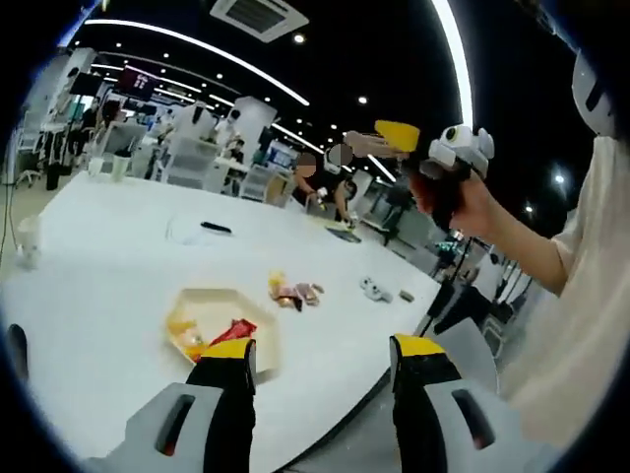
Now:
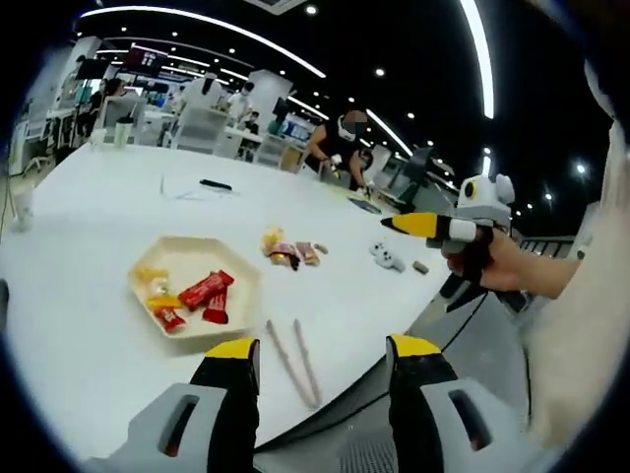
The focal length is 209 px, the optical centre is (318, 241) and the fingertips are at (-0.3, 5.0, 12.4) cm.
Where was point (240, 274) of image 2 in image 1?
[258, 321]
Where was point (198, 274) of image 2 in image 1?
[222, 323]
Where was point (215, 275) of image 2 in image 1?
[239, 324]
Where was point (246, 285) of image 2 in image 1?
[264, 330]
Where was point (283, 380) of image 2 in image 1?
[295, 409]
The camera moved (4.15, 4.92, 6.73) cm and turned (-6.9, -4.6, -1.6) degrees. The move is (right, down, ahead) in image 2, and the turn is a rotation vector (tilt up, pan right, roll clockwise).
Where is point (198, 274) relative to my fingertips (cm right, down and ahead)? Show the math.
In image 1: (222, 323)
Lens distortion: large, but it mostly cancels out here
With the camera's turn undone = (222, 323) rotated by (6.9, 4.6, 1.6) degrees = (243, 291)
Parallax in x = 243 − 198 = 45 px
Pixels from centre = 243 − 318 = -75 px
Depth = (focal length × move right − pixels from centre × move ahead) / parallax = (209 × 4.15 − (-75) × 6.73) / 45 = (867.35 − (-504.75)) / 45 = 1372.1 / 45 = 30.5 cm
Right of the camera ≈ -20.1 cm
Down from the camera ≈ 5.5 cm
Offset = (right, down, depth) − fingertips = (-20.1, 5.5, 30.5) − (-0.3, 5.0, 12.4) = (-19.8, 0.5, 18.1) cm
Would closing now pinch that exact spot? no
